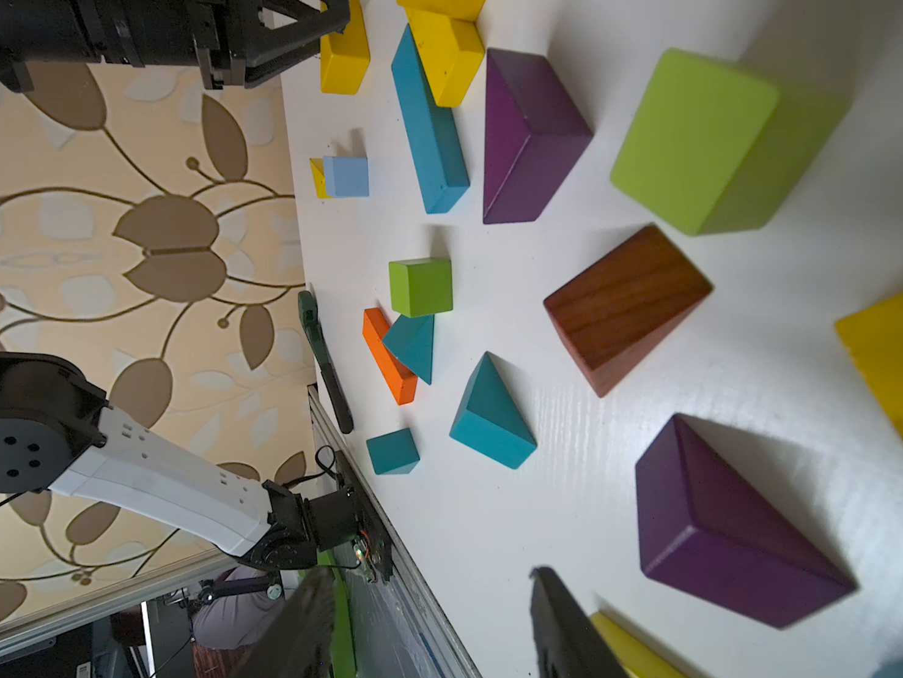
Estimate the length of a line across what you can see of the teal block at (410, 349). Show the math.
Physical size ≈ 3.3 cm
Opposite edges: (387, 348), (432, 350)
Size in pixels = √((432 - 387)² + (350 - 348)²) = 45 px
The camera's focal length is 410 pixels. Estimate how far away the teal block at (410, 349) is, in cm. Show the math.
Depth = focal length × physical size / size in pixels = 410 × 3.3 / 45 = 30.1 cm
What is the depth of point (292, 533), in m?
0.498
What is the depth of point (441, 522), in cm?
32.4
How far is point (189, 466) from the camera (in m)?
0.436
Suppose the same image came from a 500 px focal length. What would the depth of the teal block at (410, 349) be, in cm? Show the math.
Depth = focal length × physical size / size in pixels = 500 × 3.3 / 45 = 36.7 cm
